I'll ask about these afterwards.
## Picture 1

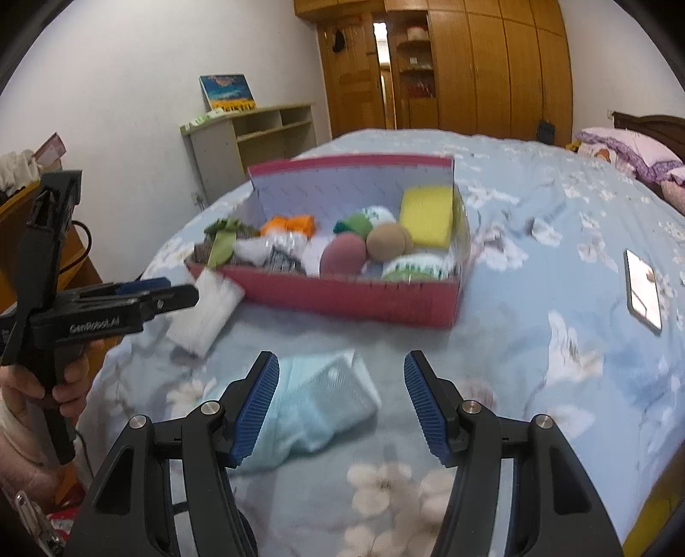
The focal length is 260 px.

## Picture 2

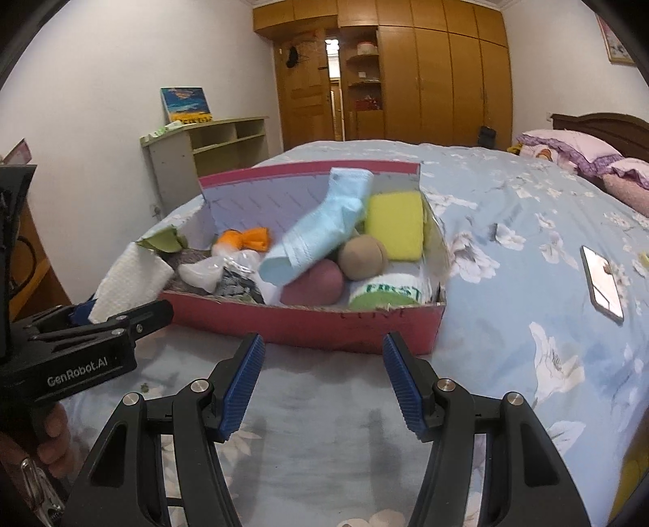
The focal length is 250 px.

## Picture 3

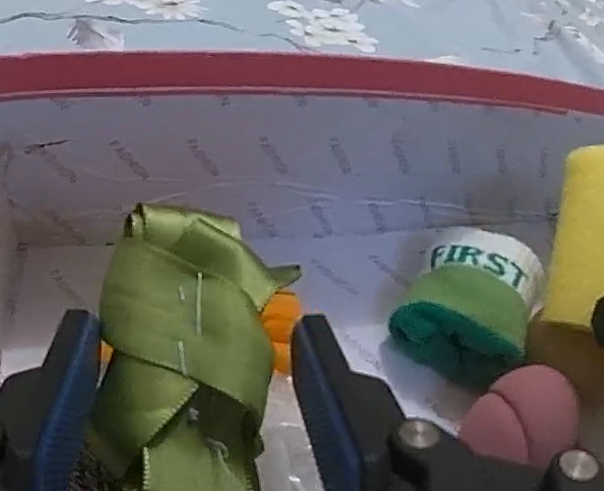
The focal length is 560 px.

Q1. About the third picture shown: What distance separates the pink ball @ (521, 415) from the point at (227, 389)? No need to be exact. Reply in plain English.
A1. Close to 11 cm.

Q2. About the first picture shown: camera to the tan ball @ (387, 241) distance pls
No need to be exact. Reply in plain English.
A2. 23 cm from the camera.

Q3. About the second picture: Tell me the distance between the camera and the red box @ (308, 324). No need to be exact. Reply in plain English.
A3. Roughly 16 cm.

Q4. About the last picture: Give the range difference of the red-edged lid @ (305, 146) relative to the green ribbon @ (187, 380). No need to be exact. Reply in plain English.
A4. Close to 11 cm.

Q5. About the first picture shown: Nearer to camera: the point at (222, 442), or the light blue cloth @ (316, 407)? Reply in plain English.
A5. I'd say the point at (222, 442).

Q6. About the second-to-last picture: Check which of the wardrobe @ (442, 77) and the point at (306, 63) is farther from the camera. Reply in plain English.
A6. The point at (306, 63) is further away.

